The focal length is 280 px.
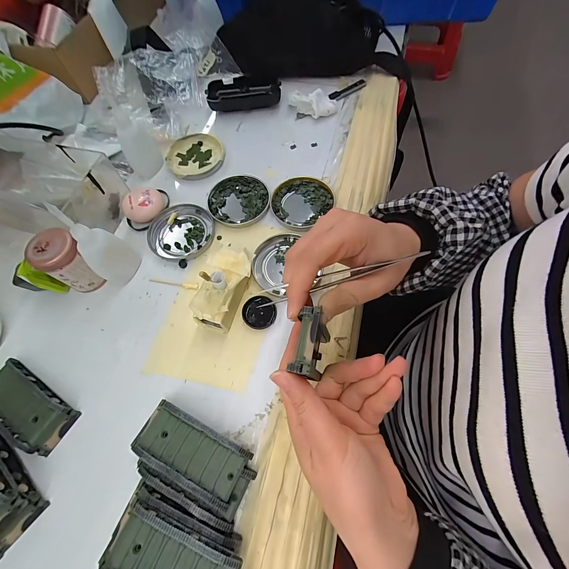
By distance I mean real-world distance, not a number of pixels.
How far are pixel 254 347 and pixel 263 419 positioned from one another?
0.07 m

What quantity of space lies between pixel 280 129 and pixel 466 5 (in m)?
0.42

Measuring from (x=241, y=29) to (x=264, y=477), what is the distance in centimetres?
62.4

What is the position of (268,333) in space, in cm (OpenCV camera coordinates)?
(-1.6, 5.1, 29.2)

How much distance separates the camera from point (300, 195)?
36.6 centimetres

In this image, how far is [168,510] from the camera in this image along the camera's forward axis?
0.22 meters

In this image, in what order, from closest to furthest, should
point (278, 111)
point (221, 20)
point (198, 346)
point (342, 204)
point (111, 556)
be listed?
point (111, 556) → point (198, 346) → point (342, 204) → point (278, 111) → point (221, 20)

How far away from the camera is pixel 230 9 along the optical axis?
0.48 m

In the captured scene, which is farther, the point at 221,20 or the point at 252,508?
the point at 221,20

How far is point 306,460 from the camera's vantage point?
190 mm

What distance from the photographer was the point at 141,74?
0.44m

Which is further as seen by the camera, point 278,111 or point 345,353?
point 278,111

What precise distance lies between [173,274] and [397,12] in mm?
613

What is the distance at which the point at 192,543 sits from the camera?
0.20 meters

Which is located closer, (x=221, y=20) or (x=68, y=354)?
(x=68, y=354)

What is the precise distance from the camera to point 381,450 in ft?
0.68

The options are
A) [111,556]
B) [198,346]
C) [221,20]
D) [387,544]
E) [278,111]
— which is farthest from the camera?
[221,20]

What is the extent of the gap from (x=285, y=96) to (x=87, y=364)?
45.3 cm

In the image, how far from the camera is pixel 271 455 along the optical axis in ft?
0.82

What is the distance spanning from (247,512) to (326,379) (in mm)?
128

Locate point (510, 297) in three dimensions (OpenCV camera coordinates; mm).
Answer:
(154, 9, 192)

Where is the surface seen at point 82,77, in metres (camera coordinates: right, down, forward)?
(-0.320, -0.328, 0.446)

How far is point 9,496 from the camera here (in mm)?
223
